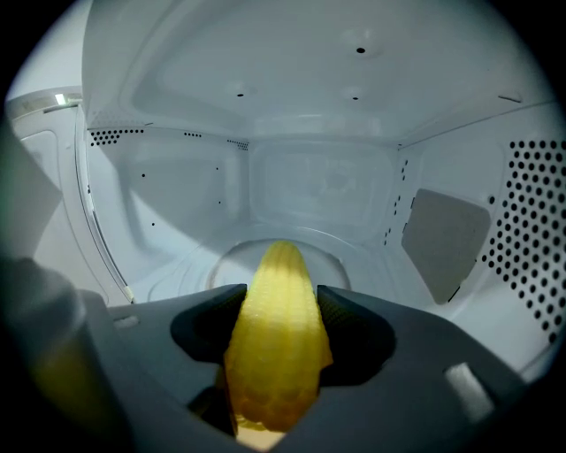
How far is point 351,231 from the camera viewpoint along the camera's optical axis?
0.23 meters

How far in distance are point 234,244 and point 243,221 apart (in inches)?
3.05

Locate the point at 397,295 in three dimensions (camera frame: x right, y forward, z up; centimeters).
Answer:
(12.7, 11.0, -8.0)

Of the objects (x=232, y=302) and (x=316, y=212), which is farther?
(x=316, y=212)

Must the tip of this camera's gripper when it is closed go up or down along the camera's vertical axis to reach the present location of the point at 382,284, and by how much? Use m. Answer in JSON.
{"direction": "down", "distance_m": 0.022}

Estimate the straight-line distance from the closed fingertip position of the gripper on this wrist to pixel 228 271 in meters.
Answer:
0.09

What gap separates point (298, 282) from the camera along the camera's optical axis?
0.10m

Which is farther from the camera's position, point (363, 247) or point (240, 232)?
point (240, 232)

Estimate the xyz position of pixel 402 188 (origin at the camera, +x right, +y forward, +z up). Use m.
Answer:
(0.168, 0.148, 0.049)

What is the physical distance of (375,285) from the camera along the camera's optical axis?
0.14 meters

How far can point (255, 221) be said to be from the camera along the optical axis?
27.9 centimetres

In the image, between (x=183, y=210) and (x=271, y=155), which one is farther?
(x=271, y=155)

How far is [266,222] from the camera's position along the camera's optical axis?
279 millimetres

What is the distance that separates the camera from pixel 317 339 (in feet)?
0.20

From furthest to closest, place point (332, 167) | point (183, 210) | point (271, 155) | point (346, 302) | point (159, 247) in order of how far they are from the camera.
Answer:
point (271, 155), point (332, 167), point (183, 210), point (159, 247), point (346, 302)

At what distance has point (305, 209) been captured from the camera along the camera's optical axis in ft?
0.85

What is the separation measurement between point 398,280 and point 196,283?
237 mm

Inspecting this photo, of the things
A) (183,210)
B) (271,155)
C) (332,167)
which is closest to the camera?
(183,210)

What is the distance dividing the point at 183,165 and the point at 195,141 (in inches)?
1.57

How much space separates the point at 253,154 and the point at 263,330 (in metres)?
0.29

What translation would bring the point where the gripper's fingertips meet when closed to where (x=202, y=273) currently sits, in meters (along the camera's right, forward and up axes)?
(-0.097, 0.043, -0.011)

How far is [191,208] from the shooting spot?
0.20 metres

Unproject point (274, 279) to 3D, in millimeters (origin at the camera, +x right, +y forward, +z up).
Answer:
(-7, 96, -42)

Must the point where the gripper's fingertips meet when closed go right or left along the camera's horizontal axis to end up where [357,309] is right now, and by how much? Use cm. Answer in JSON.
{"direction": "right", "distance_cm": 4.4}

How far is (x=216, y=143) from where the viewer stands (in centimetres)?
19.6

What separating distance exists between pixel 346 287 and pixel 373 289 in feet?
0.11

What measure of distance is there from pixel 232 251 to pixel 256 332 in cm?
15.1
